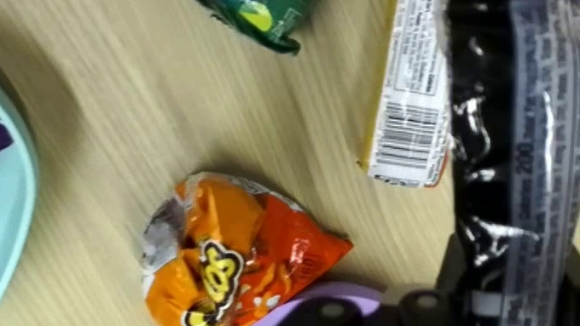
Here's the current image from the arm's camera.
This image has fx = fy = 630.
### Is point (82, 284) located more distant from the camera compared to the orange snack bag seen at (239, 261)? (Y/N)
Y.

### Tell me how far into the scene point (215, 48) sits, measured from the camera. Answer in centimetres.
~30.6cm.

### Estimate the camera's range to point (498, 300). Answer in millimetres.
~123mm.

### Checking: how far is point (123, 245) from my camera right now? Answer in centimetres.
~36.1cm.

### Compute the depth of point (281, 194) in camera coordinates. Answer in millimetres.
~338mm.

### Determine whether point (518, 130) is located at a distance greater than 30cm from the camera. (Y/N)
N.

